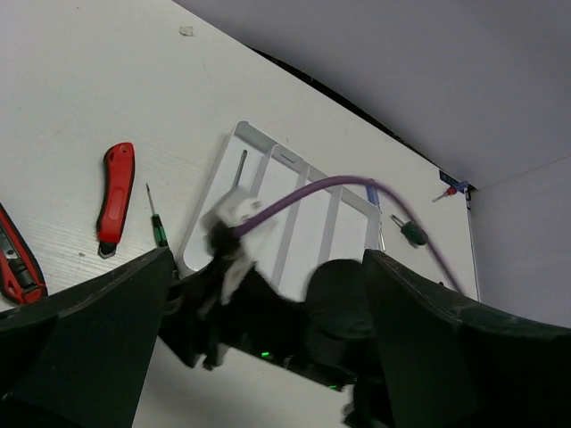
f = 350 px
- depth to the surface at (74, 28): 0.51 metres
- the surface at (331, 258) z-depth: 0.64 metres
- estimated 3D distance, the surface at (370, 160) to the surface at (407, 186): 0.12 metres
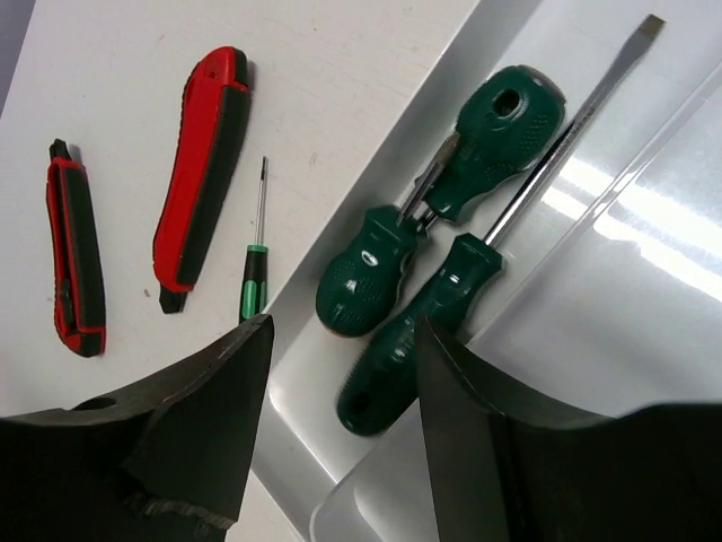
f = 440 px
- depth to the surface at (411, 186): 0.20 metres
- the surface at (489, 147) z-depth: 0.16 metres
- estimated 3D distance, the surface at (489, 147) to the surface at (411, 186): 0.05 metres
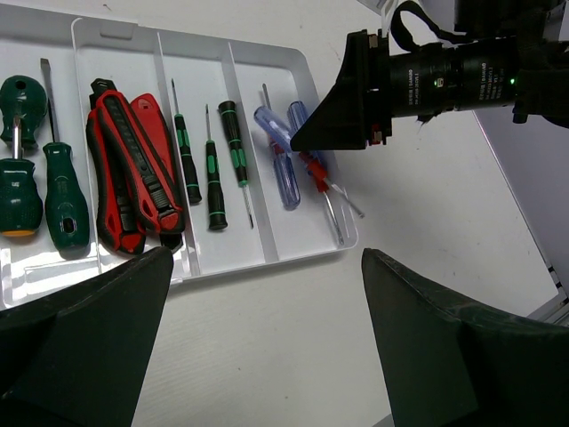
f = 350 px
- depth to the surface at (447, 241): 0.51 metres
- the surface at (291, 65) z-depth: 0.47 metres
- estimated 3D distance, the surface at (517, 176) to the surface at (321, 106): 0.54 metres
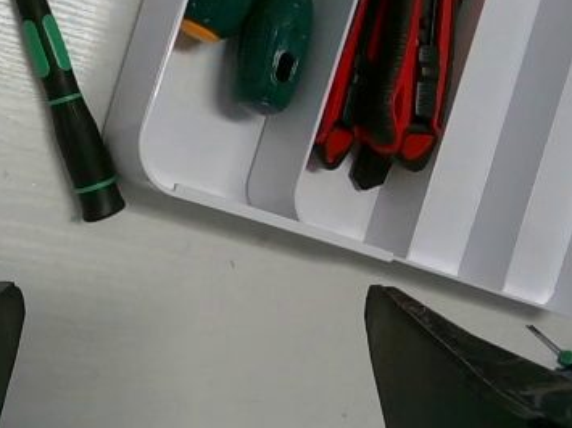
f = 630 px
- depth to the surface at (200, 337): 0.29 metres
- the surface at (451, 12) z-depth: 0.30 metres
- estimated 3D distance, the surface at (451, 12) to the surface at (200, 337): 0.19 metres
